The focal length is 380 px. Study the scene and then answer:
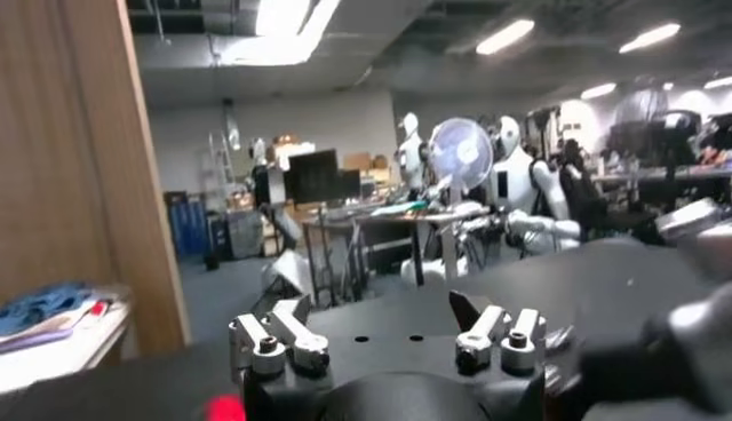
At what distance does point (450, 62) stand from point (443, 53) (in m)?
0.186

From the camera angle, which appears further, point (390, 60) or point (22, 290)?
point (390, 60)

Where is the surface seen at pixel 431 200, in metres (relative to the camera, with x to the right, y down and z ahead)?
(0.484, -0.082, 2.809)

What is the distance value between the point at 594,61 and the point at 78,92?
6709mm

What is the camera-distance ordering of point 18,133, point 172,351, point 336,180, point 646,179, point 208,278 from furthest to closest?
point 208,278, point 646,179, point 336,180, point 18,133, point 172,351

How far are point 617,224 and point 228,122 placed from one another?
233.68 inches

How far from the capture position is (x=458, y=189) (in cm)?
195.5

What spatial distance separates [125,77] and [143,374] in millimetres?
849

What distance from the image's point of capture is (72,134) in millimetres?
1210

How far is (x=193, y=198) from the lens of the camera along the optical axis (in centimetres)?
671.6

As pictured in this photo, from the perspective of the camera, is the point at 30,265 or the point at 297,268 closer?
the point at 30,265

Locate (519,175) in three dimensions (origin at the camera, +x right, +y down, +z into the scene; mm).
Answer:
(851, -201, 2085)

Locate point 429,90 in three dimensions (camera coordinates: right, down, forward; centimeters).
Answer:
(105.0, -202.3, 629.2)

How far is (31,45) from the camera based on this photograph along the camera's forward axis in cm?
114.9

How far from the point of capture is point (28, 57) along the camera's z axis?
114.4 centimetres

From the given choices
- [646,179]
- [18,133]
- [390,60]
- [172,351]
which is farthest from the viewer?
[390,60]

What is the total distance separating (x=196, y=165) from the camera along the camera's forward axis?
667.0cm

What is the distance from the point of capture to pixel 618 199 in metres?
3.503

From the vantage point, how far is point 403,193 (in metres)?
3.345

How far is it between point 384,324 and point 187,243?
7.132 meters

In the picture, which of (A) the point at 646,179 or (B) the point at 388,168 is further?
(B) the point at 388,168

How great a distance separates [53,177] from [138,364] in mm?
959

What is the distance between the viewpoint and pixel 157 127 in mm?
6520
